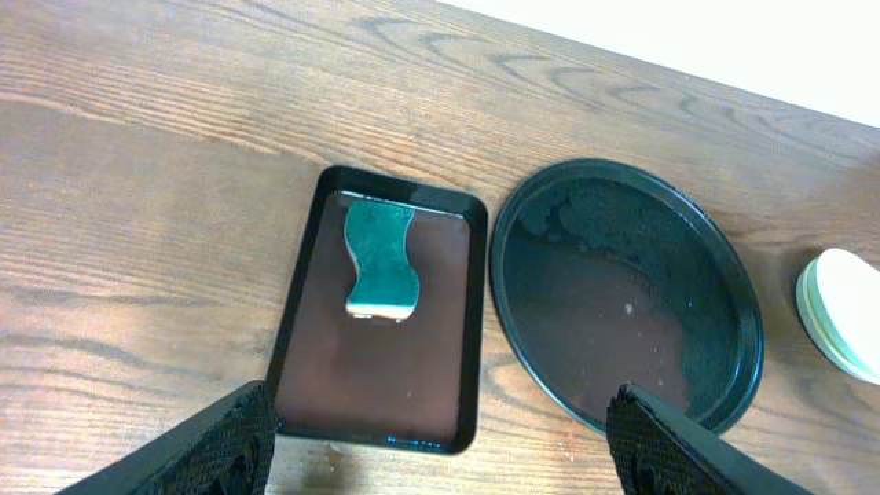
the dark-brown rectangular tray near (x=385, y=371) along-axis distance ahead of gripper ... 265 mm
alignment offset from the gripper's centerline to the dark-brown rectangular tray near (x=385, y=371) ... left 56 mm, down 226 mm
